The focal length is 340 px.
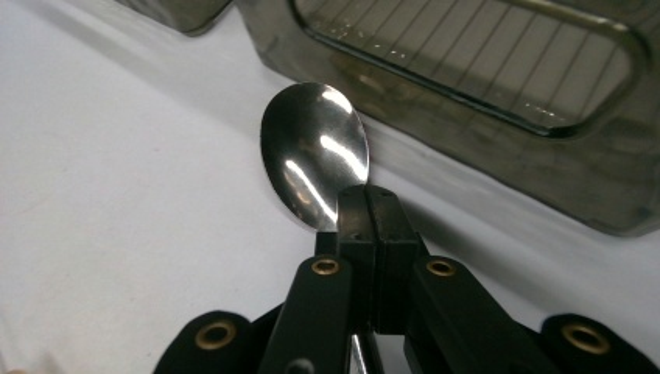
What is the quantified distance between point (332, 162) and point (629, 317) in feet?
0.293

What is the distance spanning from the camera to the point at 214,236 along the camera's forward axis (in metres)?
0.119

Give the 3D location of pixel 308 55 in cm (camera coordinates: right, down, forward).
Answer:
(-0.7, -4.5, 11.7)

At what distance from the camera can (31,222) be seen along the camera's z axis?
13.4 centimetres

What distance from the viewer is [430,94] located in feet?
0.310

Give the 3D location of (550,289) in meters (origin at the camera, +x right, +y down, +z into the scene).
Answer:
(0.062, 0.029, 0.095)

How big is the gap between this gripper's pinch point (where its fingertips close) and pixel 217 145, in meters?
0.062

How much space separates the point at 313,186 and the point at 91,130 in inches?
4.51

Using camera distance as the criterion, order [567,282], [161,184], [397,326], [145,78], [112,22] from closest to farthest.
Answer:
[397,326] < [567,282] < [161,184] < [145,78] < [112,22]

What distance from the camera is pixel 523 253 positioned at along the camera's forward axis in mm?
99

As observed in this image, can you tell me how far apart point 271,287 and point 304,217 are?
0.087 ft

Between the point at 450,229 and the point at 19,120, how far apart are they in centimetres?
19.7

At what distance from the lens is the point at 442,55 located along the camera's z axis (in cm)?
13.3

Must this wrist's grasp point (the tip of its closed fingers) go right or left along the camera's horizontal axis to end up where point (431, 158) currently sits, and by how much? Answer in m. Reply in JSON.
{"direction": "right", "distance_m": 0.027}

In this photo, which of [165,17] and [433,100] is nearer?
[433,100]

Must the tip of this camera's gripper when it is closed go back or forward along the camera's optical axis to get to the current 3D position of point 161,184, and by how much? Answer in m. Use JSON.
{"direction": "forward", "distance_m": 0.019}

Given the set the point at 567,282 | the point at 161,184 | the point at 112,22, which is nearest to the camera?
the point at 567,282

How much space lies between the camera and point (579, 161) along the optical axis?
81 millimetres

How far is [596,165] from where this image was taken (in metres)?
0.079

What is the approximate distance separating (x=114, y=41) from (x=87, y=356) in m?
0.146

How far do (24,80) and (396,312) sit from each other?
0.211 meters

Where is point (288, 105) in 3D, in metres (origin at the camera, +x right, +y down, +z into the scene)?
(-0.012, -0.025, 0.103)

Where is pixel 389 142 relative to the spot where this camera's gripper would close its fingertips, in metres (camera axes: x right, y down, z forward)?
(0.013, -0.023, 0.011)

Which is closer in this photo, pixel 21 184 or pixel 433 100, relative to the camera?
pixel 433 100

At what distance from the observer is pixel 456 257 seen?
10.3cm

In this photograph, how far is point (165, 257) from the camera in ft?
0.388
